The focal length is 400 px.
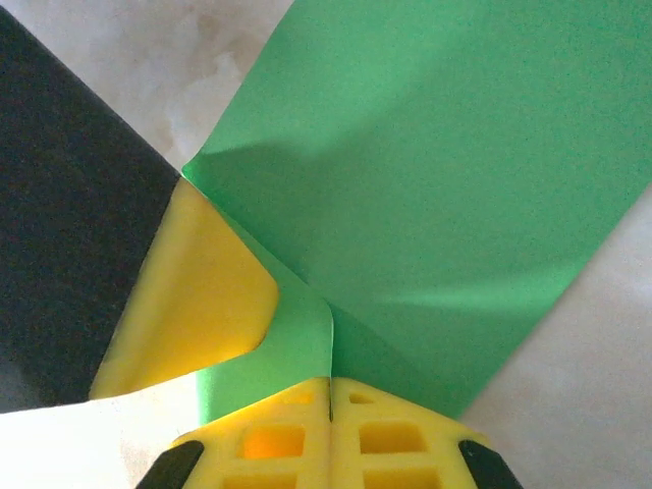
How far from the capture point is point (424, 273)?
92 mm

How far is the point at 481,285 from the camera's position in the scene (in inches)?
3.43

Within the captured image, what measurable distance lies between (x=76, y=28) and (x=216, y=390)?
14.1 cm

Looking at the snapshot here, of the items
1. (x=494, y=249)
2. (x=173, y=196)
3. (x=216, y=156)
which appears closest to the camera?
(x=173, y=196)

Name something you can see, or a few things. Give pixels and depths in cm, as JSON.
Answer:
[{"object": "paper", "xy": [448, 173], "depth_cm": 9.2}]

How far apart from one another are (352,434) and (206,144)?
91 mm

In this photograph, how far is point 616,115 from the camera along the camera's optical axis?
8.1 cm

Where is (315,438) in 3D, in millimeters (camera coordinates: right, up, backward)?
(-2, -31, -65)

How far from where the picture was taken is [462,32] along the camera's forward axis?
0.310 feet

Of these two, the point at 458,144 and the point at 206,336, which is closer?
the point at 206,336

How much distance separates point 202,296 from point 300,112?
62mm

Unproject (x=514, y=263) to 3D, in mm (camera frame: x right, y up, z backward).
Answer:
(40, -3, -85)

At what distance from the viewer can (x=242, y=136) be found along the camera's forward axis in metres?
0.114

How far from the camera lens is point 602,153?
81mm

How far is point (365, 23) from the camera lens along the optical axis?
0.104 meters

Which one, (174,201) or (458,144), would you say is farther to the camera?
(458,144)

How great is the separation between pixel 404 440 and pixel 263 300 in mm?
38

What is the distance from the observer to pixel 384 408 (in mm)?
75
